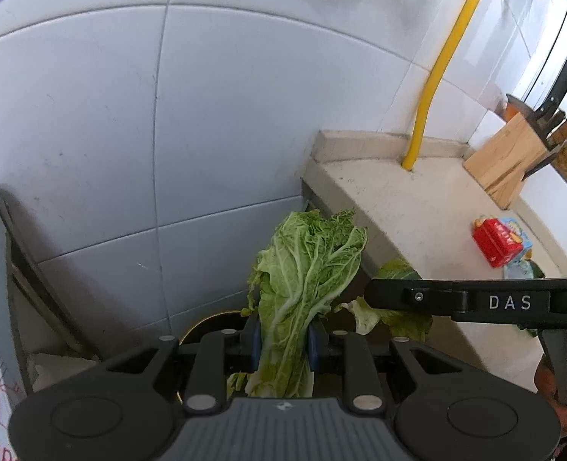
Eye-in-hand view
the wooden knife block at pixel 509,160 depth estimate: 484 mm
the yellow pipe at pixel 429,92 camera distance: 374 mm
the smaller leaf scrap at pixel 395,321 or the red carton at pixel 498,242 in front: the smaller leaf scrap
the wooden knife block at pixel 509,160 / the smaller leaf scrap at pixel 395,321 distance: 597 mm
the large green cabbage leaf at pixel 308,263 distance from lens: 139 mm
the speckled stone counter at pixel 414,202 depth from viewpoint: 382 mm
distance camera to the spot at pixel 308,33: 230 mm
viewer distance to the spot at pixel 519,339: 257 mm
